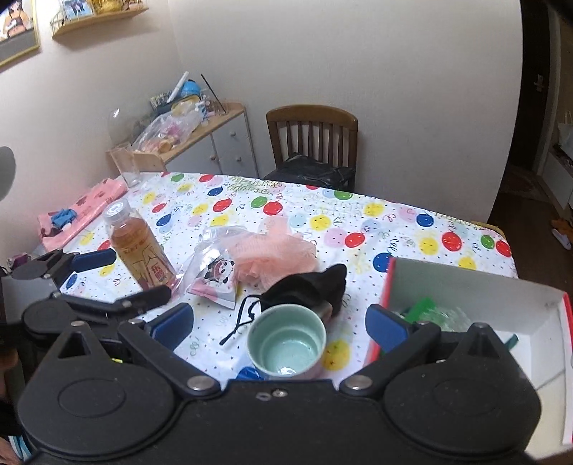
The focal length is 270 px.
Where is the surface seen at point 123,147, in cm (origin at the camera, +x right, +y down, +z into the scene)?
(-59.3, -36.2, 82.2)

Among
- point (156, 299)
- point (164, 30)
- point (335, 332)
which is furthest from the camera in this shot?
point (164, 30)

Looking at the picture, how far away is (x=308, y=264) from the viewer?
0.38 meters

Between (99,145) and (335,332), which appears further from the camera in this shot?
(99,145)

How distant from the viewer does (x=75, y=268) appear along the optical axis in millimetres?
210

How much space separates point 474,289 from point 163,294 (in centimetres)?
34.6

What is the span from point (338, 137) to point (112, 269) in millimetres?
998

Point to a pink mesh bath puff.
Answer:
[272, 254]

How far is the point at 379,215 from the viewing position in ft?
1.66

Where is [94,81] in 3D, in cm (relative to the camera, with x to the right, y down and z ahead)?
(-75.2, -65.2, 71.6)

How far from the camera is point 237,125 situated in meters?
1.17

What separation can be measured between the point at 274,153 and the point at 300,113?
10.23 inches

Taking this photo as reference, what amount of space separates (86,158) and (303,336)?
103.6 centimetres

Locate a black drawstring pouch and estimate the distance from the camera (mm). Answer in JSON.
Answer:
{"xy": [308, 286], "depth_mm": 282}

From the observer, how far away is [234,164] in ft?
3.99

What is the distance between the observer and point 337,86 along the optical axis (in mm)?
977

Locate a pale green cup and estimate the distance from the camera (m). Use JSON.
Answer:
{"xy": [287, 343], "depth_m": 0.326}

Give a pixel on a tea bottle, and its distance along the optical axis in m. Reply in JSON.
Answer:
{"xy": [140, 247], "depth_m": 0.337}

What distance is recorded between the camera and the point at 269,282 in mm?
359

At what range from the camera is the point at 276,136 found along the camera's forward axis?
122.0cm

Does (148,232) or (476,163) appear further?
(476,163)
